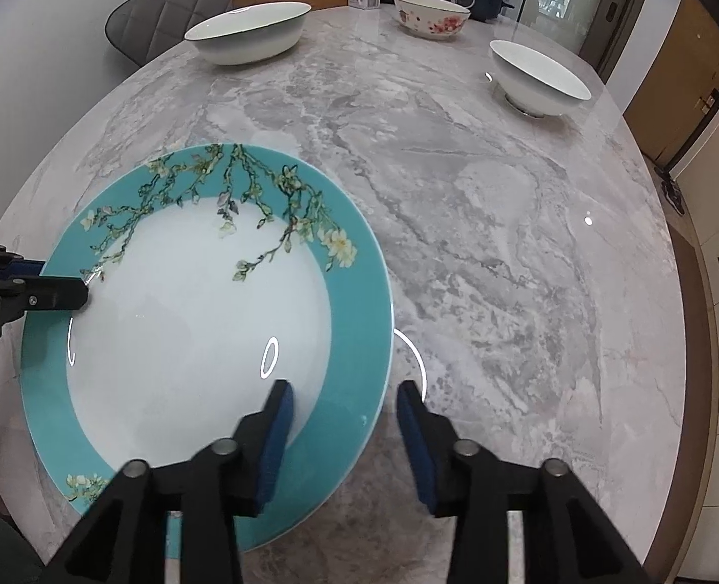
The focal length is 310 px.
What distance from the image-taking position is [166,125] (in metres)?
0.24

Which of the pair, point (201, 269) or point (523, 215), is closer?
point (201, 269)

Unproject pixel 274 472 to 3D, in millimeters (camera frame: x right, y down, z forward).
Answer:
(-25, 54, 81)

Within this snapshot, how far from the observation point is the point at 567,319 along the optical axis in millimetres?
173

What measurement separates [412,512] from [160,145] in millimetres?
339

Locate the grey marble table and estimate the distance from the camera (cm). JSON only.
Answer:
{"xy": [495, 240], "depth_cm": 19.3}

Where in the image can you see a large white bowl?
[247,32]

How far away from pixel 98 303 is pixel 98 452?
9.4 centimetres

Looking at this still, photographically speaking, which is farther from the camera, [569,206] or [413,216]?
[569,206]

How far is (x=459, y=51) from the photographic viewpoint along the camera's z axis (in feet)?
1.12

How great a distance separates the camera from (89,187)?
0.21 metres

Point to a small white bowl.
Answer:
(538,77)

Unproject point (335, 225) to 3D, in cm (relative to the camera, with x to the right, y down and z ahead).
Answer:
(-1.2, -3.3, 15.3)

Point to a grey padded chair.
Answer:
[173, 11]

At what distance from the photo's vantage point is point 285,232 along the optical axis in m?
0.17

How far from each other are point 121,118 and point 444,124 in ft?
1.22

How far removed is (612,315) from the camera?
0.582 ft

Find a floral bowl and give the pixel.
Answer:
(431,15)

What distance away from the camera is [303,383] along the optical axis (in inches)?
5.46

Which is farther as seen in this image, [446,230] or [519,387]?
[446,230]

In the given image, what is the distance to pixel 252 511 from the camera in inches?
2.39

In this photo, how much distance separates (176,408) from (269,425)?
3.40 inches
